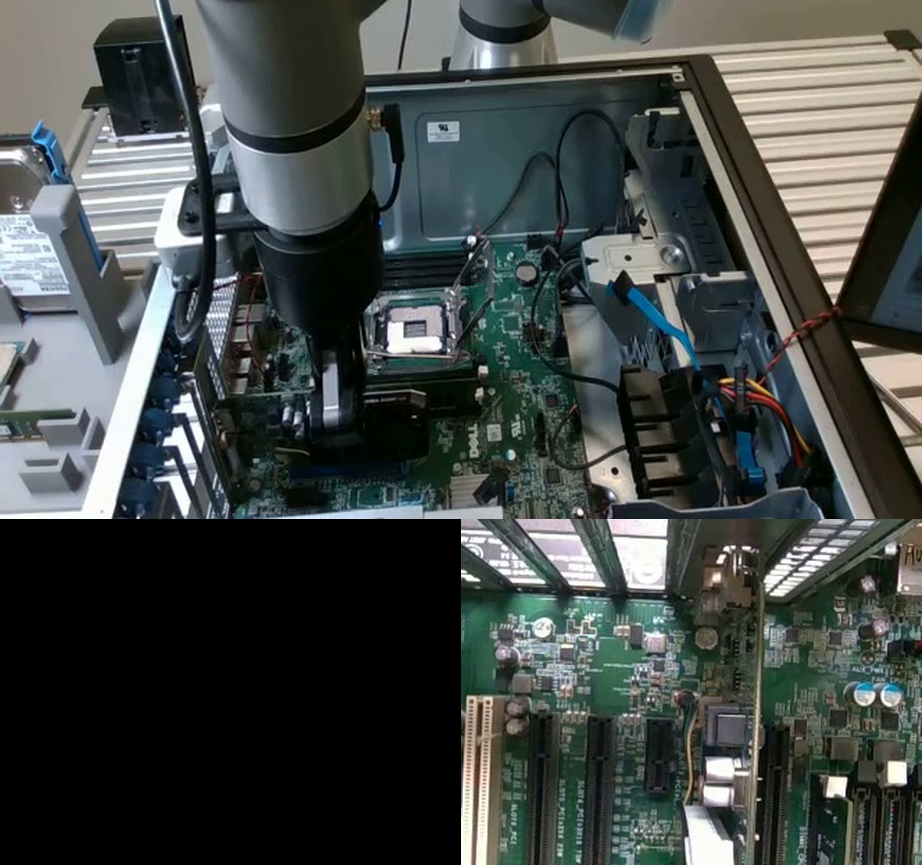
Q: Would you say point (x=900, y=779) sits under 78 mm away from the camera?
A: no
Q: Estimate how far from the lens point (x=810, y=680) is. (Unit: millimeters) No need to be exact. Answer in a sentence.
A: Point (x=810, y=680) has a depth from the camera of 201 mm.
Q: Give the depth of point (x=591, y=592) relative to the camera. (Unit: millimeters) No need to be exact. Answer in a sentence.
A: The camera is separated from point (x=591, y=592) by 194 mm.
Q: the depth at point (x=799, y=627), in millimeters? No need to be exact. Answer in a sentence.
A: Measured from the camera, point (x=799, y=627) is 201 mm away.
Q: Now find how far point (x=810, y=680) is from point (x=591, y=592). (Unit: millimeters) No need to be exact. Answer in a sentence.
A: In the real scene, point (x=591, y=592) and point (x=810, y=680) are separated by 85 mm, point to point.
Q: Let me know the depth of point (x=866, y=626). (Unit: millimeters) No need to be exact. Answer in a sentence.
A: Along the camera's viewing axis, point (x=866, y=626) is 200 mm out.
Q: how far between point (x=761, y=765) and point (x=900, y=779)
(Unit: millimeters) No need to be exact. Answer in a sentence.
A: Taking depth into account, point (x=761, y=765) and point (x=900, y=779) are 46 mm apart.
Q: Checking: how far is point (x=884, y=728) from my camera right now, in millimeters? No need to be exact. Answer in a sentence.
A: Point (x=884, y=728) lies at roughly 202 mm from the camera.
